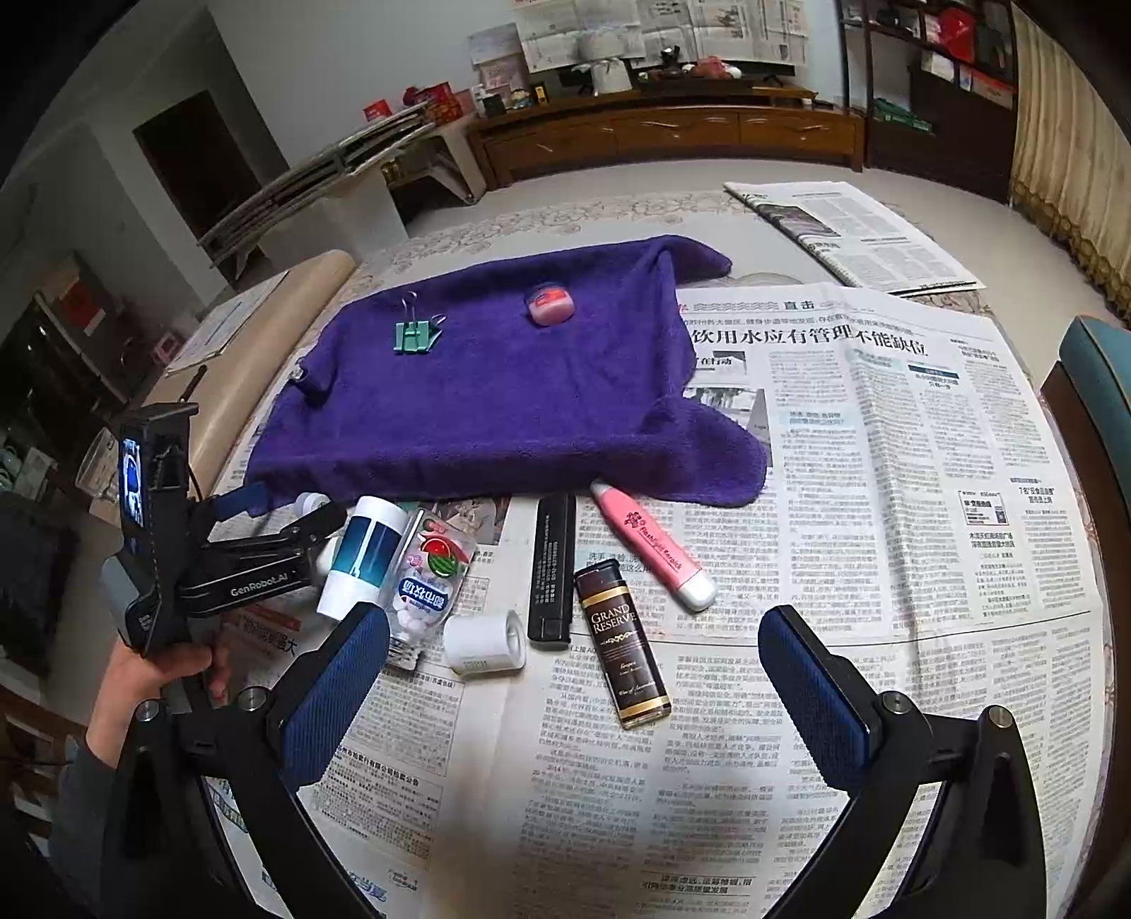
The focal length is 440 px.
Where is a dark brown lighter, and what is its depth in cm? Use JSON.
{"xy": [630, 668], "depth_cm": 17.7}
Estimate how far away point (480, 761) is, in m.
0.17
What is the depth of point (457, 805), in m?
0.16
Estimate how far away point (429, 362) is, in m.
0.34
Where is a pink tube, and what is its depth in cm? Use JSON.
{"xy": [634, 524], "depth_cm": 21.2}
